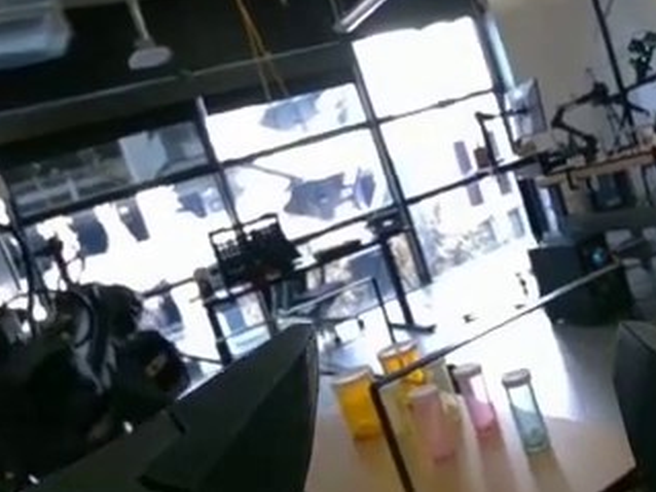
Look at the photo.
The actual distance between pixel x=147, y=15 and pixel x=198, y=165 is close to 0.88 meters.
Pixel x=638, y=81 sits 3.47 meters from the camera.
Seen from the camera, pixel x=432, y=93 lies at a depth of 4.13 meters.
Looking through the camera, pixel x=147, y=15 is about 3.81 meters away.
A straight line from pixel x=432, y=93 to pixel x=313, y=93 would be 0.76 meters long.
